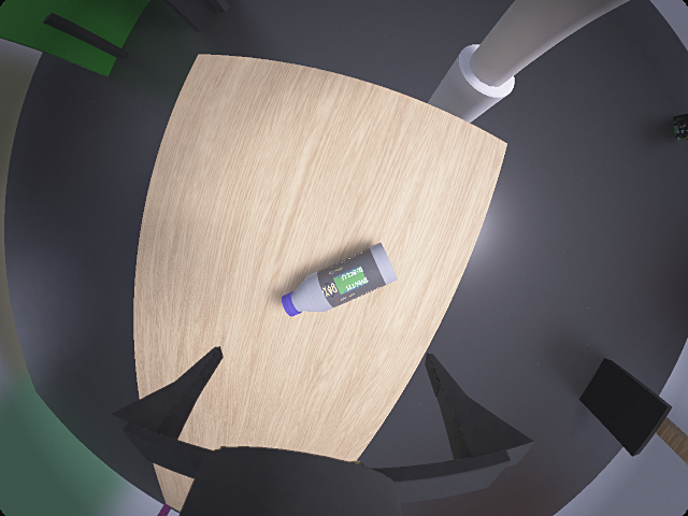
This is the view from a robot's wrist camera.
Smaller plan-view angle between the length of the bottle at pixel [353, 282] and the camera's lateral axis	26°
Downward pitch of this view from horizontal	79°
